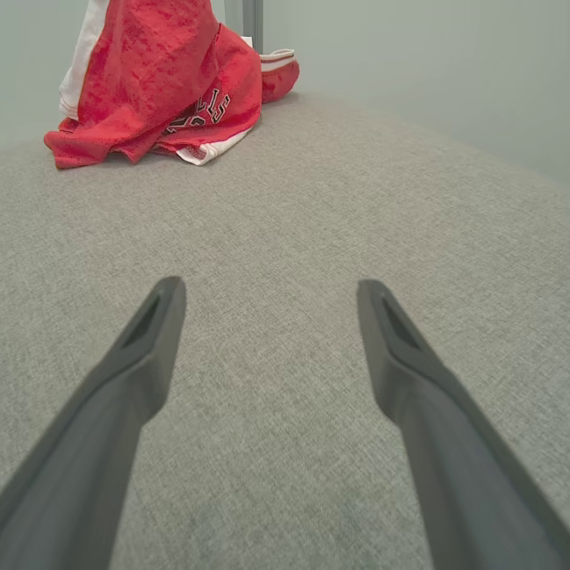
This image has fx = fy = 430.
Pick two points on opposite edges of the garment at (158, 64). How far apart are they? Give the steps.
Real span ≈ 20.1 cm
Endpoints: (77, 40), (274, 100)
Span in the image = √((274 - 77)² + (100 - 40)²) = 206 px
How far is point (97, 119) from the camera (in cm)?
40.3
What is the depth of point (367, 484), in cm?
15.0
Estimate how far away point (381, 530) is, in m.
0.139
